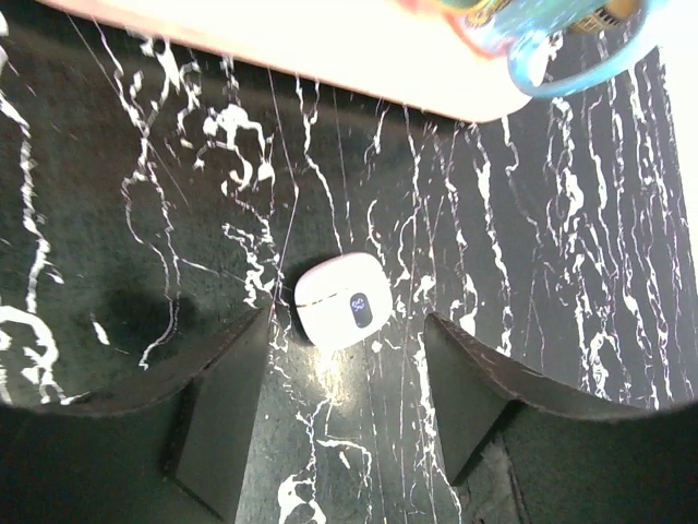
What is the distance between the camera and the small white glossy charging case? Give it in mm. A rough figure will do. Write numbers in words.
two hundred sixteen millimetres

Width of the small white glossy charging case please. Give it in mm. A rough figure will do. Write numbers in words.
fifty-three millimetres

